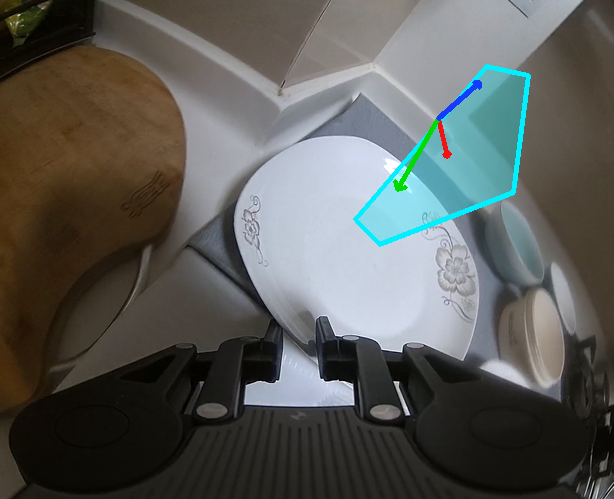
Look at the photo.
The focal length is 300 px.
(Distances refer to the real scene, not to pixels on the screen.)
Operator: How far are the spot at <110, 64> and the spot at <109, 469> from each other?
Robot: 0.327 m.
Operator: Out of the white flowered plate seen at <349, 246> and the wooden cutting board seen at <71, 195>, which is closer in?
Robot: The wooden cutting board.
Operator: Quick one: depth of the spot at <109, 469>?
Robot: 0.033 m.
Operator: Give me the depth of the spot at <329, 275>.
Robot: 0.202 m.
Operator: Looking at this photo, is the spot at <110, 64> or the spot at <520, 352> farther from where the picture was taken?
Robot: The spot at <520, 352>.
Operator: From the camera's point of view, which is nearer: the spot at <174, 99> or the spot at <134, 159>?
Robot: The spot at <134, 159>.
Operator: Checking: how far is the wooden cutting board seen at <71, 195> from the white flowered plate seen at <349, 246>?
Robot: 0.201 m.
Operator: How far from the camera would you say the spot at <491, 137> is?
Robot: 0.447 m.
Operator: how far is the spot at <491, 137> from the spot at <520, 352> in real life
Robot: 0.396 m.
